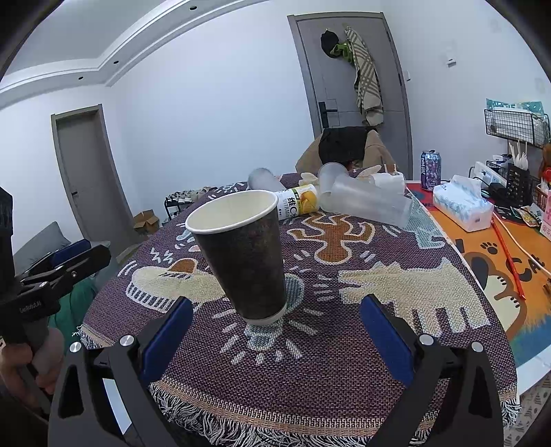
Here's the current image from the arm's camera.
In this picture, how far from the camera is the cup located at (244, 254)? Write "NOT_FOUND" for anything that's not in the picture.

17.0 centimeters

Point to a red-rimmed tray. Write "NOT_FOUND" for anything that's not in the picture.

NOT_FOUND

